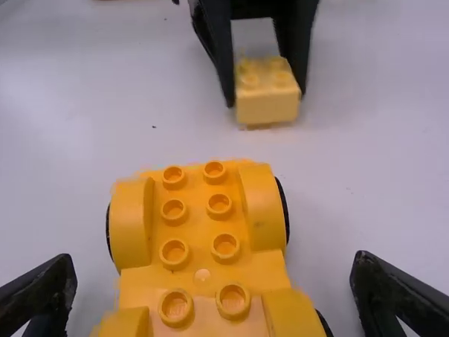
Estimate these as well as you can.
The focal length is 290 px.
What's the straight-line gap from fingertip to the held block, in centimetres?
roughly 9.2 centimeters
